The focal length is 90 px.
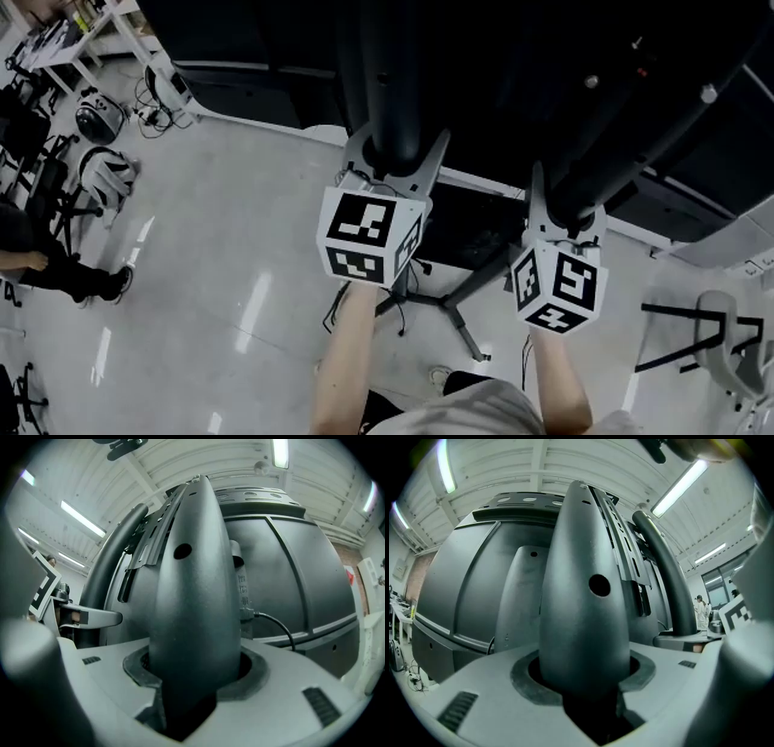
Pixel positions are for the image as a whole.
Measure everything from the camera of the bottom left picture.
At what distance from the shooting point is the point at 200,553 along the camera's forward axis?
0.07 meters

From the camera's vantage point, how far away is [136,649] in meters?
0.06

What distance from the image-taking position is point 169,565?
72 mm

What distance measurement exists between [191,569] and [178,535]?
4.3 centimetres

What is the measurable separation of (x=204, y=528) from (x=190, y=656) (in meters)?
0.10

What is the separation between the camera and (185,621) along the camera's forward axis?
0.191 feet

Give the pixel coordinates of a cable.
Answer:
(282, 625)

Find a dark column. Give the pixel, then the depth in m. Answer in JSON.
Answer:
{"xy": [194, 614], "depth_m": 0.059}

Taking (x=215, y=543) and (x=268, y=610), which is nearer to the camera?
(x=215, y=543)

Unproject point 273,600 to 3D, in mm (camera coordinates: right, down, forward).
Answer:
(167, 21, 153)

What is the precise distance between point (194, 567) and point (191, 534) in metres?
0.04

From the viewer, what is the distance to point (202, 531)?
2.90 inches

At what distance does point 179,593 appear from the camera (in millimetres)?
63

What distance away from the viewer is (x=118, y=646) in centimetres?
6.1

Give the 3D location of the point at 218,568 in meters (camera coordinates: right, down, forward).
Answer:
(0.019, -0.016, 0.066)

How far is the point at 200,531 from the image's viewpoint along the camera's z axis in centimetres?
7.4

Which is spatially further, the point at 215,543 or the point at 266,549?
the point at 266,549
